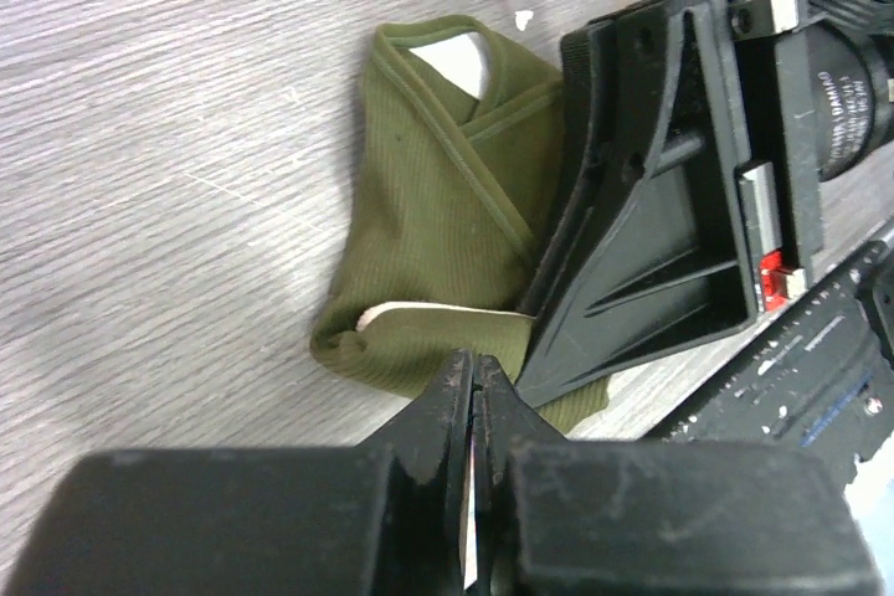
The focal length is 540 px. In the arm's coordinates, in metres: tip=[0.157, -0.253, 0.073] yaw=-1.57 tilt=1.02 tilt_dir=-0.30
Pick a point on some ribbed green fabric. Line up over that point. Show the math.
Ribbed green fabric: pixel (458, 173)
Spot straight below the gripper: (404, 360)
Offset right in the picture ≈ 0.011 m
Offset up in the picture ≈ 0.066 m
Picture right, in the arm's axes = (cos(yaw), sin(yaw)) = (cos(-1.57), sin(-1.57)) = (0.001, -1.000)
Picture up, in the arm's axes = (-sin(yaw), cos(yaw)) = (1.000, 0.001)
Move = offset right × picture right + offset up × picture up = 0.011 × (0.001, -1.000) + 0.066 × (1.000, 0.001) = (0.066, -0.011) m
Target = tip + move = (0.157, -0.253) + (0.066, -0.011) = (0.223, -0.264) m
Length of the move = √(0.066² + (-0.011)²) = 0.067 m
Lined up already (within 0.02 m)? 0.067 ≥ 0.02, so no
